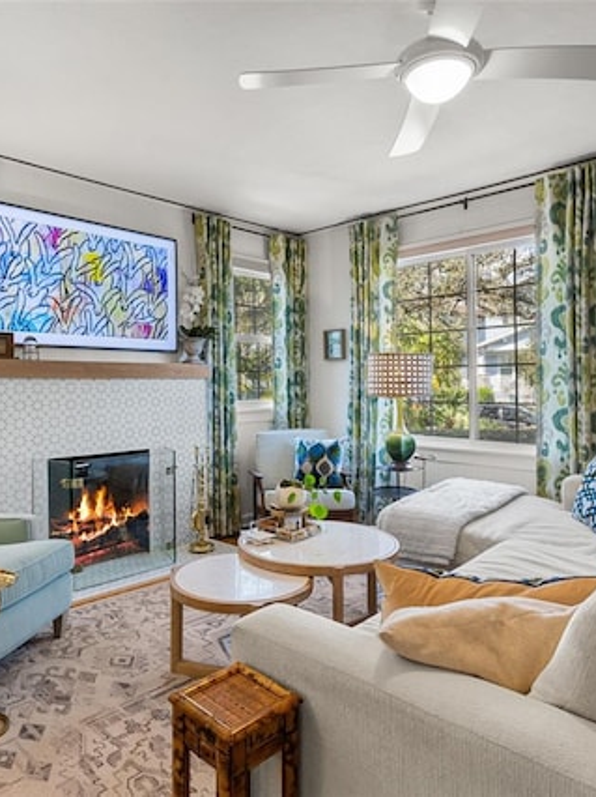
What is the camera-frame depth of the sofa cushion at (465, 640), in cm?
107.4
